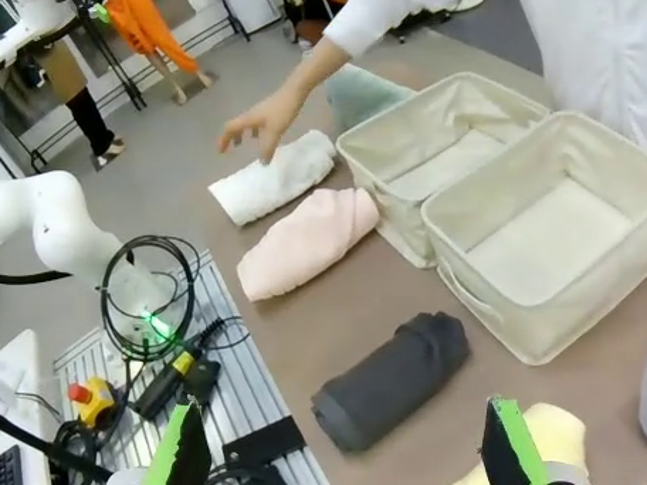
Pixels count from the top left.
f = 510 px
In terms of distance to the camera, between point (573, 285) and point (23, 70) the larger belongs to point (23, 70).
Between point (80, 56) and point (29, 17), the more distant from the lens is point (80, 56).
Along the camera's viewing axis, point (470, 212) is 0.7 m out.
Relative to point (60, 338), point (2, 298) is further back by 0.5 m.
The vector from point (80, 56) to point (2, 298) has a length of 2.2 m.
